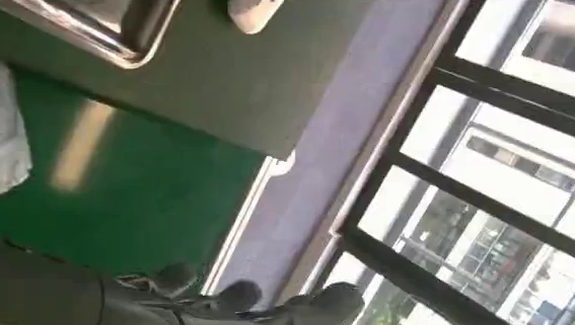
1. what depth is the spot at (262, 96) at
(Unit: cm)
About 57.2 cm.
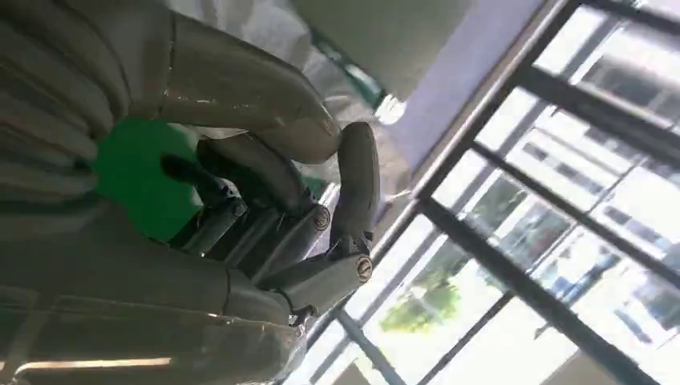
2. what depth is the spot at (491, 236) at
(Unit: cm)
About 247.2 cm.
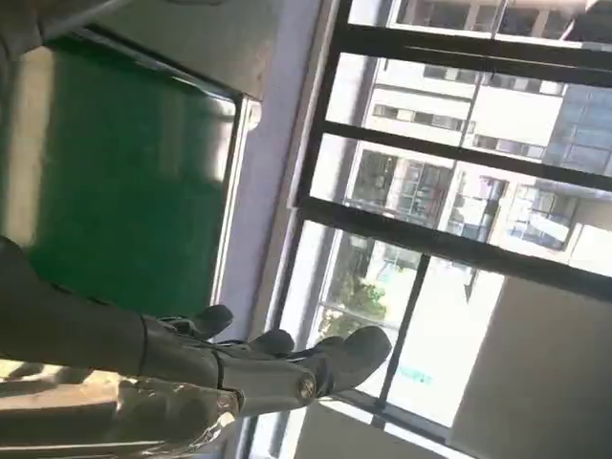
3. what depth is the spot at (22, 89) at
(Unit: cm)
About 40.8 cm.
